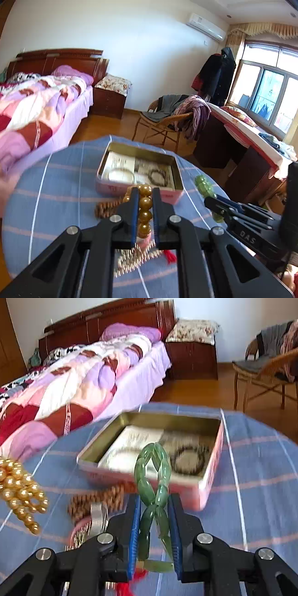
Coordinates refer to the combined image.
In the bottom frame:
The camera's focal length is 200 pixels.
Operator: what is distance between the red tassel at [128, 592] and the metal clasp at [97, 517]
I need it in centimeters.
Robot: 10.3 centimetres
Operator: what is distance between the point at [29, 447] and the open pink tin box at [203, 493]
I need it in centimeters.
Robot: 60.8 centimetres
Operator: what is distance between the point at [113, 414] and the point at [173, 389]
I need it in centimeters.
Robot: 113.3 centimetres
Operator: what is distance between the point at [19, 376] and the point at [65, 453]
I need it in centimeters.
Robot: 350.3 centimetres
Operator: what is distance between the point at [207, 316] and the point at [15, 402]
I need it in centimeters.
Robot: 211.3 centimetres
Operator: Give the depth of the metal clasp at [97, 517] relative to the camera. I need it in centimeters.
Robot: 24.0 centimetres
